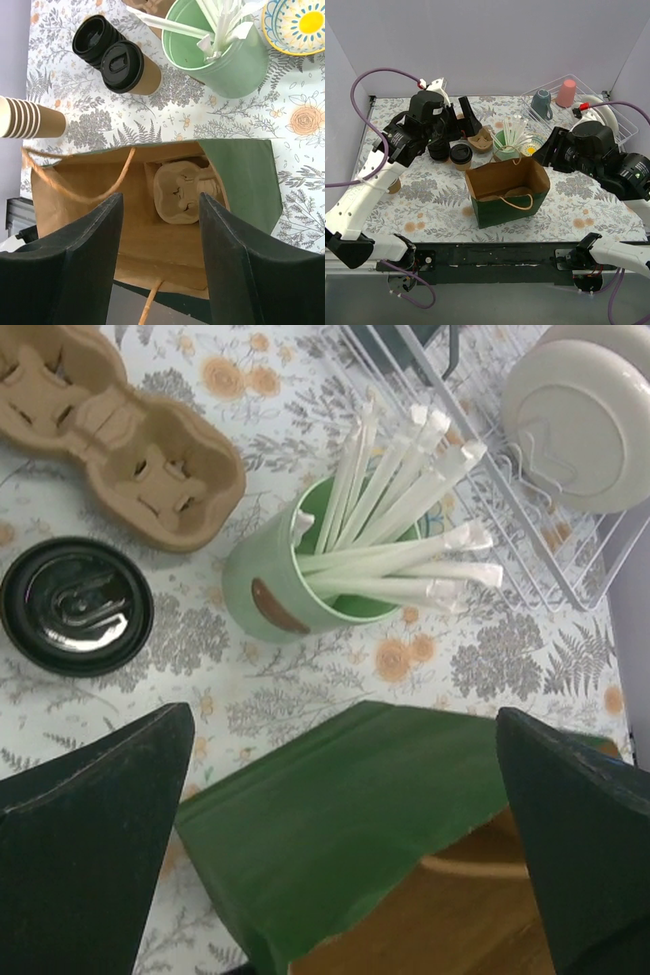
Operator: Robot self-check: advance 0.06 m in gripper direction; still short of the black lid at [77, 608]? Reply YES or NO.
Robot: YES
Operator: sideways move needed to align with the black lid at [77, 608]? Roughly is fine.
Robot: Left: 0.16 m
